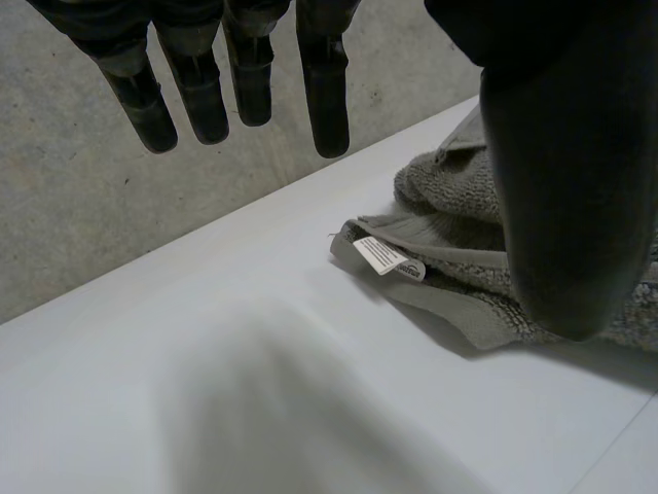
[request] What is the true 3D distance from pixel column 70, row 420 to pixel column 107, row 447?
[A] 27.1cm
[B] 16.1cm
[C] 9.6cm
[D] 5.7cm
[reply] [D]
[request] What is the true 3D distance from pixel column 575, row 375 to pixel column 179, row 157?
[A] 51.5cm
[B] 24.2cm
[reply] [A]
[request] What is the true 3D distance from pixel column 116, row 365 to pixel column 114, row 125?
[A] 31.6cm
[B] 63.5cm
[reply] [A]
[request] Pixel column 371, row 33 or pixel column 179, row 157, which one's closer?
[A] pixel column 179, row 157
[B] pixel column 371, row 33
[reply] [A]
[request] Tell me how much more distant pixel column 70, row 420 is than pixel column 575, row 375.
[A] 7.3cm
[B] 3.4cm
[reply] [A]
[request] I'm trying to figure out how much farther back pixel column 116, row 365 is than pixel column 107, row 447. Any idea?
[A] 3.8cm
[B] 35.2cm
[C] 7.9cm
[D] 16.7cm
[reply] [C]
[request] What is the distance between the camera and pixel column 114, row 125?
[A] 74.0cm
[B] 50.6cm
[reply] [B]
